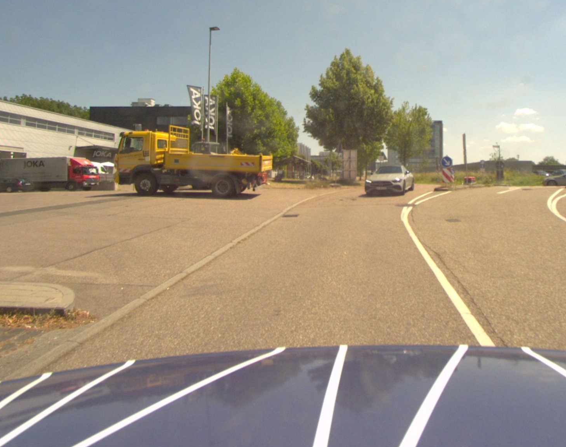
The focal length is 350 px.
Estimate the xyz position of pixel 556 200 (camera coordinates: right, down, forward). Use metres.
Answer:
(10.36, -0.76, 11.87)

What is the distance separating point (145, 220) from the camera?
1096 centimetres

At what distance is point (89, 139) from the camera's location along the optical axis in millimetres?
54291

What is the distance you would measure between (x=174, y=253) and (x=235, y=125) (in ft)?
96.3

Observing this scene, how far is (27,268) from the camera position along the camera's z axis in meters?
6.53

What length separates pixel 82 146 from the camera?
5289 centimetres

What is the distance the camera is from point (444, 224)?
9.08m

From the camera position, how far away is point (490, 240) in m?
6.79

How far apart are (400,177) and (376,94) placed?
36.3ft

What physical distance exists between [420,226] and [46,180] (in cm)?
4290

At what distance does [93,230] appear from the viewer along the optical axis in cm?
953

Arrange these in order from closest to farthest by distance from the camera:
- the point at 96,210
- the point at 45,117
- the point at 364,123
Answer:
the point at 96,210, the point at 364,123, the point at 45,117

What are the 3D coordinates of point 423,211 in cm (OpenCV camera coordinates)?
(472, -36, 1128)

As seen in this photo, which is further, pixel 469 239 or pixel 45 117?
pixel 45 117

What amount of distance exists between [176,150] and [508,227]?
13.9 meters

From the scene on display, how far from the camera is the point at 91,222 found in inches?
418

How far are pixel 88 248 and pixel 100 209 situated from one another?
5640 mm

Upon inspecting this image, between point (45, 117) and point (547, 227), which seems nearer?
point (547, 227)

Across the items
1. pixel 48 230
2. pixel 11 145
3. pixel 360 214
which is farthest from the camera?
pixel 11 145

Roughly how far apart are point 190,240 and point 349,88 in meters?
20.6

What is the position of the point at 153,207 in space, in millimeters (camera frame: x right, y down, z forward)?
(-4301, -621, 13288)

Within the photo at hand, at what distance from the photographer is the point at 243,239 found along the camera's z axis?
851 centimetres

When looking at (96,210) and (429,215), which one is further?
(96,210)
